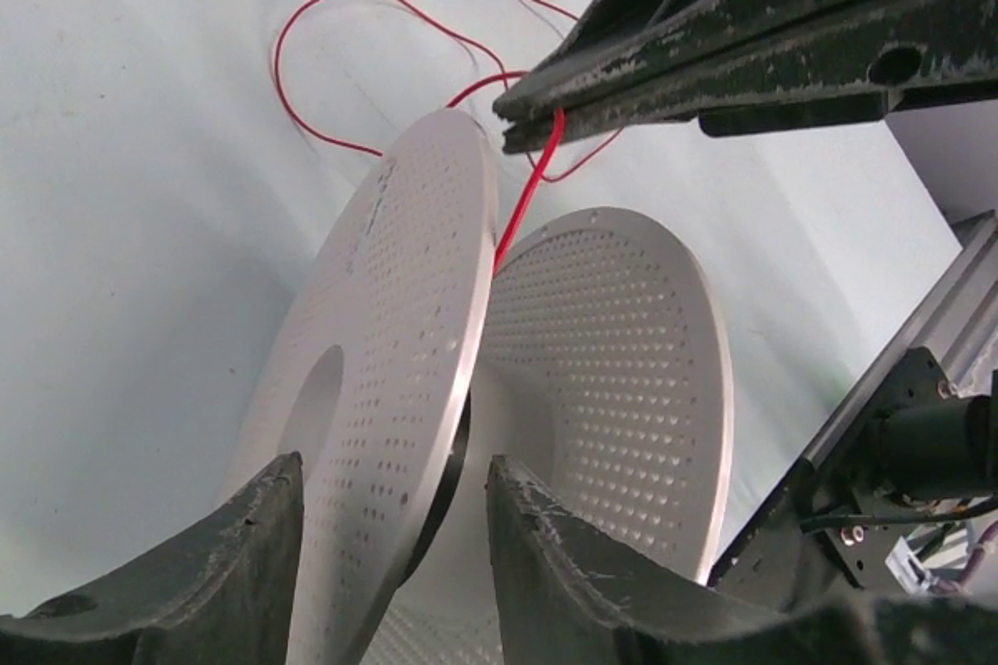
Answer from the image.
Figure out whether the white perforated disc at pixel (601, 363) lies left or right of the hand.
right
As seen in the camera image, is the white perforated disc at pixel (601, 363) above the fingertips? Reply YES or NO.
YES
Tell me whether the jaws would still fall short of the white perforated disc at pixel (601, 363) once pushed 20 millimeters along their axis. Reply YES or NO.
YES
